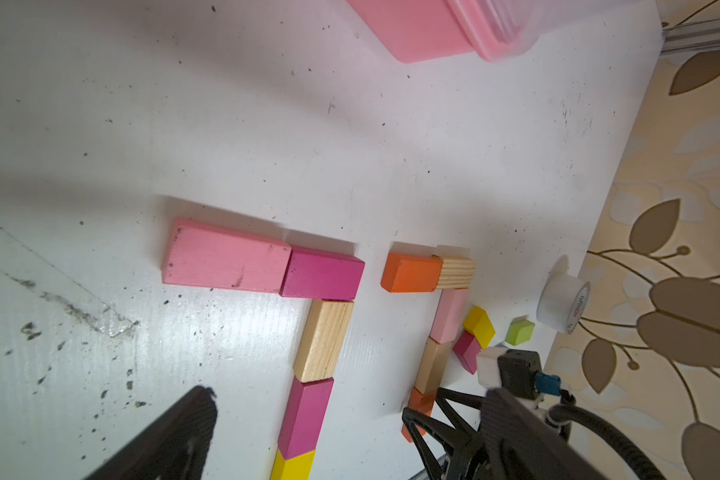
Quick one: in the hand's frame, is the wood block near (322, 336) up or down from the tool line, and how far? Down by 6.0 cm
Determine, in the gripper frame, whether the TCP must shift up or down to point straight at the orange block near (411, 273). Down
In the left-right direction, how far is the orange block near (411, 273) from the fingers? Right by 5.3 cm
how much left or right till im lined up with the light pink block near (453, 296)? Right by 10.8 cm
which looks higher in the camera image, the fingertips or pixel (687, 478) The fingertips
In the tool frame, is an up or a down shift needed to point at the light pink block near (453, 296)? Down
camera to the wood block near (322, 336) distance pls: 20.2 cm
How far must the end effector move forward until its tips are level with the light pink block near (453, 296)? 17.7 cm
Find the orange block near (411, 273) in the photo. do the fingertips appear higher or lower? Lower
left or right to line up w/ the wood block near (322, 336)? Left
